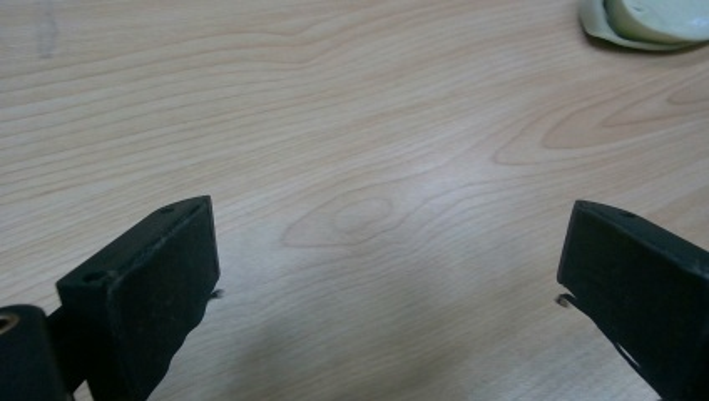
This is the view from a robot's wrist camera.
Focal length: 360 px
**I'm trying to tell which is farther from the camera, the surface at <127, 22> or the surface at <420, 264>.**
surface at <127, 22>

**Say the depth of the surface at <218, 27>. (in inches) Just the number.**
7.9

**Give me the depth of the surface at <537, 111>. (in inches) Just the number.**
7.1

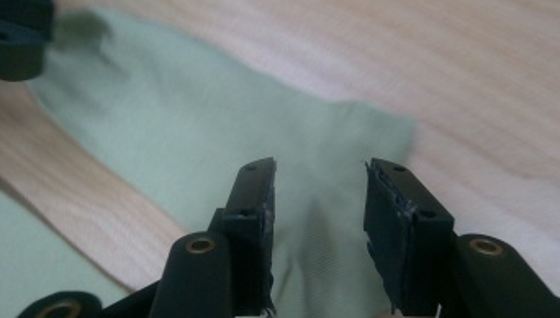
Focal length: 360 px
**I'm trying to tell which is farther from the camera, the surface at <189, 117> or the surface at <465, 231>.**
surface at <189, 117>

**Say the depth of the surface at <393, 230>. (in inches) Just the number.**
3.2

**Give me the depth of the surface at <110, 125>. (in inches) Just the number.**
6.4

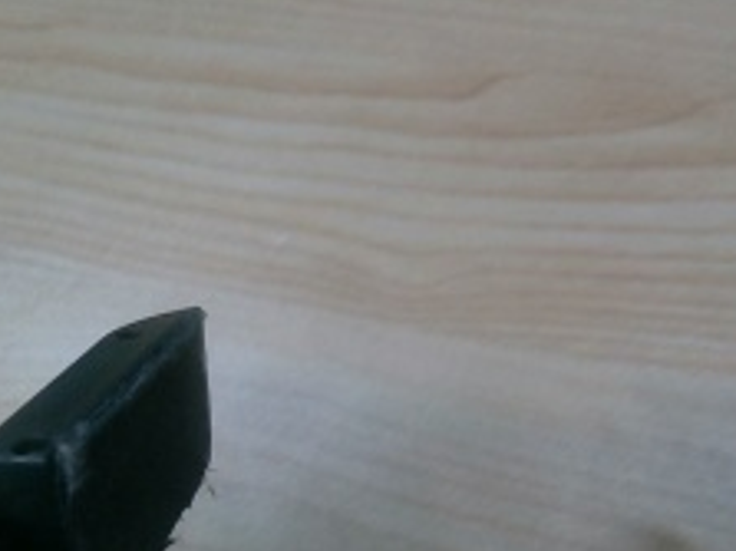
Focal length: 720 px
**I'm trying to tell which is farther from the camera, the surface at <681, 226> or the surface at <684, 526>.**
surface at <681, 226>

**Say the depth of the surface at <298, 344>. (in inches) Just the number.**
5.5

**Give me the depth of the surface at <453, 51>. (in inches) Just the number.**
7.8

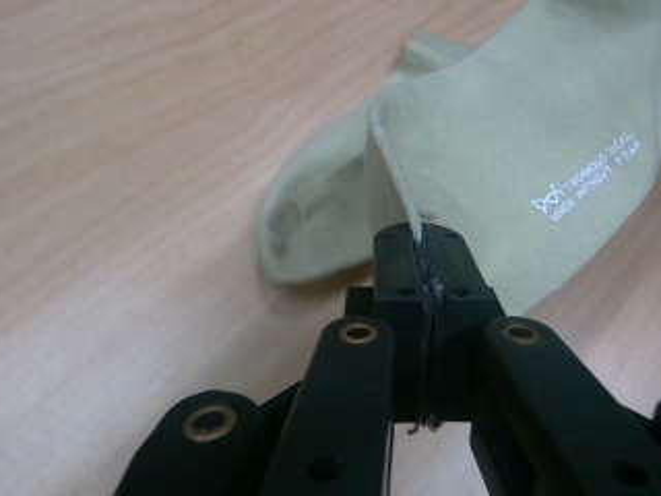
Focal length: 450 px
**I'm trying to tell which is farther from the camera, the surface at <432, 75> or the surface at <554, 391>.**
surface at <432, 75>

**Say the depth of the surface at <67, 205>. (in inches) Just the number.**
7.9

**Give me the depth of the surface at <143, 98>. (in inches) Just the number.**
9.1

